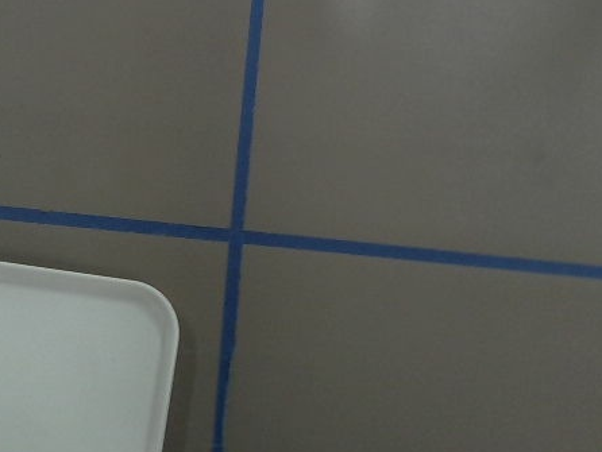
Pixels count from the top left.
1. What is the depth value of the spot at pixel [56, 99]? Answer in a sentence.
Measured from the camera, the spot at pixel [56, 99] is 17.6 in away.
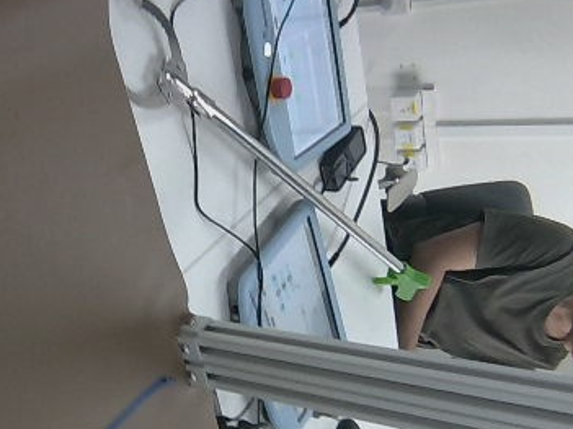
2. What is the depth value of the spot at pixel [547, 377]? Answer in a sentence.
Measured from the camera, the spot at pixel [547, 377] is 21.5 in away.
